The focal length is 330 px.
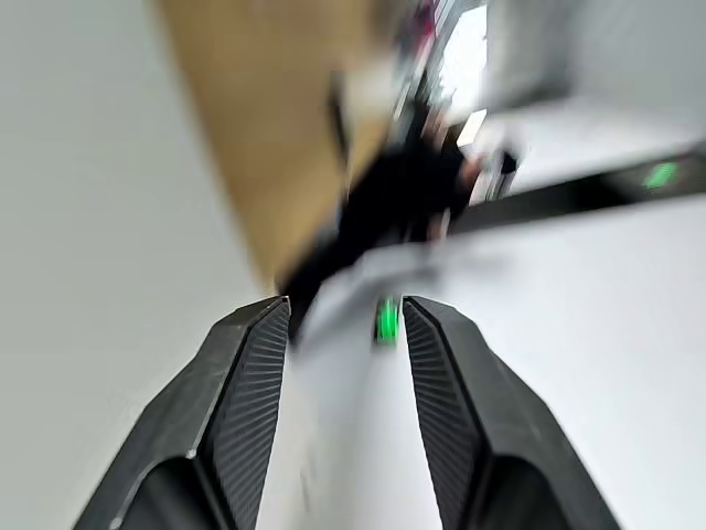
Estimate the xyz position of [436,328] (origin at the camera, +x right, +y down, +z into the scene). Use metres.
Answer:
(0.019, 0.010, 0.076)

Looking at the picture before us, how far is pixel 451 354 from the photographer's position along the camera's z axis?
67 mm

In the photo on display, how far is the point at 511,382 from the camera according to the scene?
0.204 feet

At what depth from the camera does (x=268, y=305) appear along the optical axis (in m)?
0.09

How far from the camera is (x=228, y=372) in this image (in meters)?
0.06

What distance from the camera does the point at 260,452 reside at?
2.98 inches

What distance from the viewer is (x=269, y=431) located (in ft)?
0.27

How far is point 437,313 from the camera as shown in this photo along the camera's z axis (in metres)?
0.08

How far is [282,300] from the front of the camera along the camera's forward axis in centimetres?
10.0

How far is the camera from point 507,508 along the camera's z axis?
0.06m
